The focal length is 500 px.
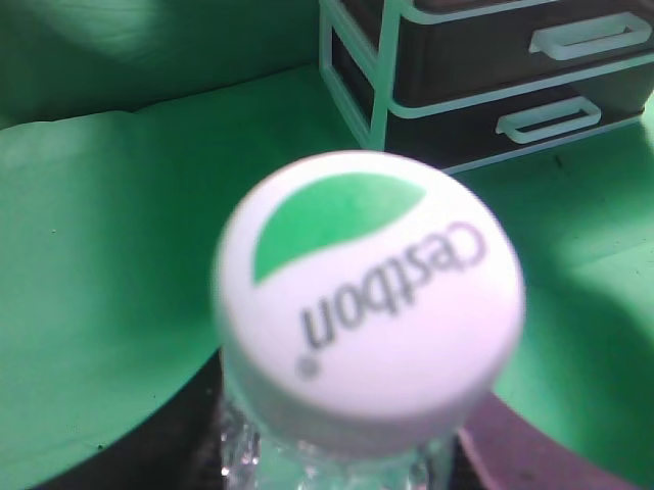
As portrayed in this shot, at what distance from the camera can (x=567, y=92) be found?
0.517m

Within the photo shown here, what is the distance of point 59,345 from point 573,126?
20.64 inches

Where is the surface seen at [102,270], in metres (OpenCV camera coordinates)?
(-0.209, 0.039, 0.471)

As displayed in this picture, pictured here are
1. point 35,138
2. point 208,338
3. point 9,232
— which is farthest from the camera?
point 35,138

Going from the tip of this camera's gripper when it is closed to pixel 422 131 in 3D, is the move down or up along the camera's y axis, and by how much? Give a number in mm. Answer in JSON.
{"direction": "up", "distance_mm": 127}

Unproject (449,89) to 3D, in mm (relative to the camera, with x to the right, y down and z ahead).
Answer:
(111, -126, 458)

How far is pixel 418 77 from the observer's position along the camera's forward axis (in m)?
0.439

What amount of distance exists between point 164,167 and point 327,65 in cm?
24.1

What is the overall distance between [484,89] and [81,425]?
1.457 ft

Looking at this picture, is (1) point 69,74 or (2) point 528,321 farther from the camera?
(1) point 69,74

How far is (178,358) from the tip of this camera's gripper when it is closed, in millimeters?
331

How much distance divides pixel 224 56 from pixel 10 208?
287mm

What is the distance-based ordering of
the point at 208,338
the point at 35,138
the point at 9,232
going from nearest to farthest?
the point at 208,338 < the point at 9,232 < the point at 35,138

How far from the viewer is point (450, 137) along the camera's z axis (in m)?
0.510

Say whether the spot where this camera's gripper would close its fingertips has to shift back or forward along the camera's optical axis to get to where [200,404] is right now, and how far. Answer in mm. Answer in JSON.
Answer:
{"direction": "back", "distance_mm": 41}

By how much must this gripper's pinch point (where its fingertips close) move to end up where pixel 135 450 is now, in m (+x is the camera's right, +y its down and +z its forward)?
(-0.027, -0.002, -0.054)

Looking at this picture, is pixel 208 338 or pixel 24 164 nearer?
pixel 208 338

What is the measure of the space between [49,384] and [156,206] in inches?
7.57

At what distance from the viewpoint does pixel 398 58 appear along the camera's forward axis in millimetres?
431

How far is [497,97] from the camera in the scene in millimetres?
483

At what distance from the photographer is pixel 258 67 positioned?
63.8 cm

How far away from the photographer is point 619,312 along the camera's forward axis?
17.49 inches

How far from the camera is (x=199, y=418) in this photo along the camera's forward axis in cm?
7.6

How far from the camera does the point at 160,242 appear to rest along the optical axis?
19.35 inches

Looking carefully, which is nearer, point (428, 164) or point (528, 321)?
point (528, 321)

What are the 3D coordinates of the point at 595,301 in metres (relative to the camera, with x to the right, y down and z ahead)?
(0.239, 0.065, 0.452)

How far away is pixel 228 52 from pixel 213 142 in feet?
0.380
